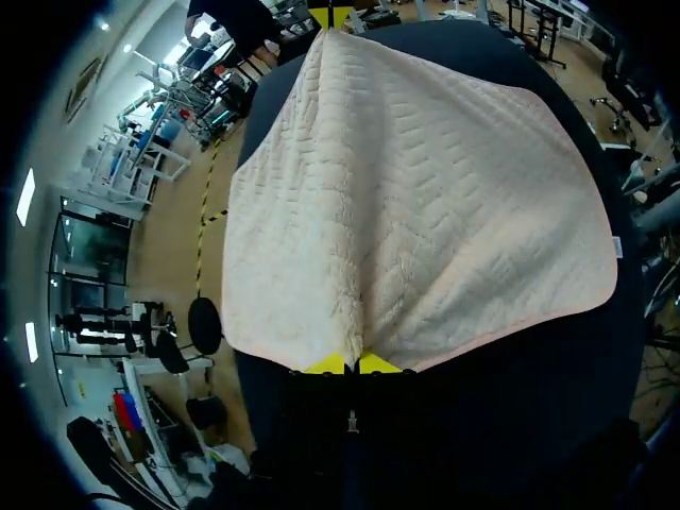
Operator: For this image, determine the depth of the spot at pixel (177, 209).
Robot: 1.8 m
Operator: For this image, determine the depth of the spot at pixel (210, 232).
Robot: 1.5 m
Operator: For this image, determine the depth of the spot at pixel (170, 182).
Robot: 2.1 m
